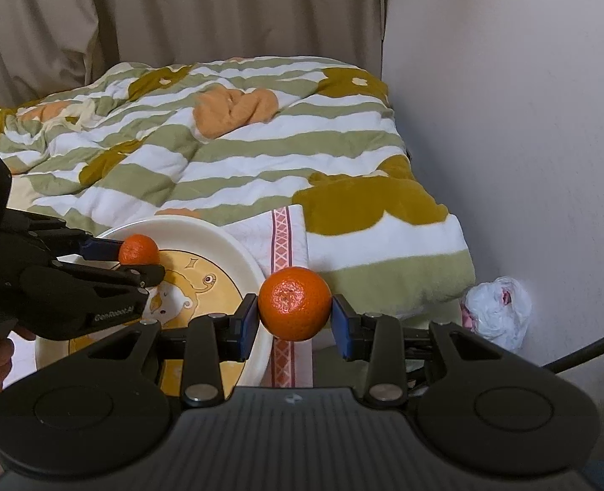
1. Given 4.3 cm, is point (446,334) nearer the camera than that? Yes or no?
no
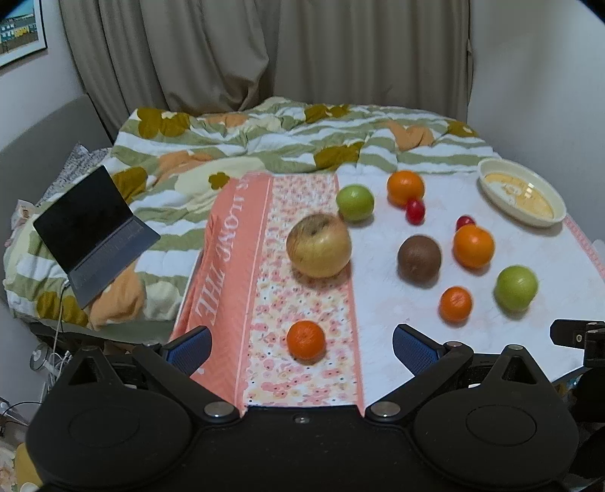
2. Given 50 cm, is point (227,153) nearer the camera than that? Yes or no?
no
